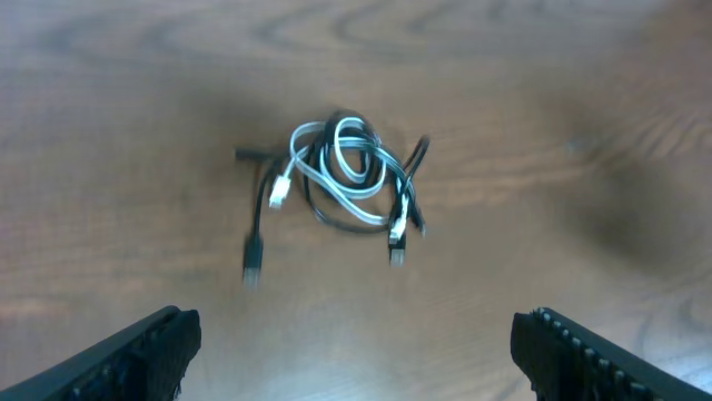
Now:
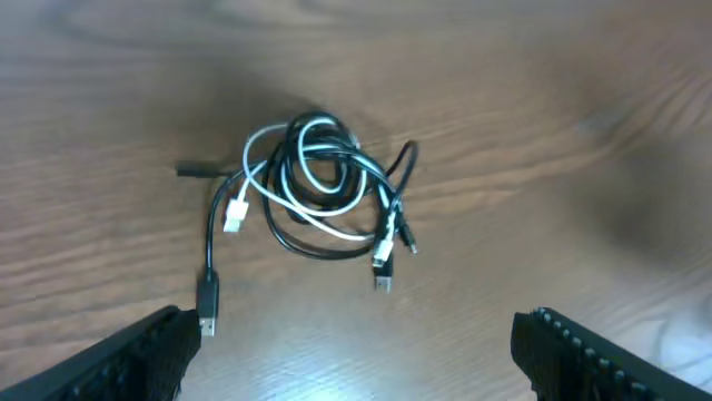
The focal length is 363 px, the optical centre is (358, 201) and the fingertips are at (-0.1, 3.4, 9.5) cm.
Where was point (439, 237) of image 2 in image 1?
[444, 225]
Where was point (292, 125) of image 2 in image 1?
[330, 119]
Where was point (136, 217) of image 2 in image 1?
[200, 187]
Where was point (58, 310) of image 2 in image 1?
[136, 255]
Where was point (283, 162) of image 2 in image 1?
[322, 147]
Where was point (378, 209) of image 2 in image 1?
[395, 196]
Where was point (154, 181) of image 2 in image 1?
[216, 160]
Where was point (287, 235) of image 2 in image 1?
[321, 210]
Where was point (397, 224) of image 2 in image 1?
[410, 208]
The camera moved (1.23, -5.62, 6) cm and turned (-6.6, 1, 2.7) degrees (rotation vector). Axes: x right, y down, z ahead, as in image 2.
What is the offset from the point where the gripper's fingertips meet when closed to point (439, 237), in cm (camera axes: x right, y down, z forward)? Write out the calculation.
In image 1: (444, 225)
Lens distortion: small
Without the rotation = (444, 225) rotated by (6.6, -1, -2.7) degrees = (437, 179)
Shift in y = 179 − 237 = -58 px
Pixels from centre = 179 − 201 = -22 px
Depth = (focal length × move down − pixels from centre × move ahead) ÷ shift = (363 × (-5.62) − (-22) × 6) ÷ (-58) = (-2040.06 − (-132)) ÷ (-58) = -1908.06 ÷ (-58) = 32.9 cm
Right of the camera = (x − centre x) × depth ÷ focal length = (439 − 358) × 32.9 ÷ 363 = 7.3 cm
Down from the camera = (y − centre y) × depth ÷ focal length = (237 − 201) × 32.9 ÷ 363 = 3.3 cm
From the fingertips = (right, down, depth) − fingertips = (7.3, 3.3, 32.9) − (-0.1, 3.4, 9.5) = (7.4, -0.1, 23.4) cm
If I closed now, would that point be between the fingertips? no
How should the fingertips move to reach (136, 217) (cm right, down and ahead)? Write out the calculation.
In image 1: (200, 187)
Lens distortion: small
Without the rotation = (200, 187) rotated by (6.6, -1, -2.7) degrees = (189, 152)
Shift in y = 152 − 217 = -65 px
Pixels from centre = 152 − 201 = -49 px
Depth = (focal length × move down − pixels from centre × move ahead) ÷ shift = (363 × (-5.62) − (-49) × 6) ÷ (-65) = (-2040.06 − (-294)) ÷ (-65) = -1746.06 ÷ (-65) = 26.9 cm
Right of the camera ≈ -16.7 cm
Down from the camera ≈ 1.2 cm
From the fingertips = (right, down, depth) − fingertips = (-16.7, 1.2, 26.9) − (-0.1, 3.4, 9.5) = (-16.6, -2.2, 17.4) cm
If I closed now, would that point be between the fingertips? no
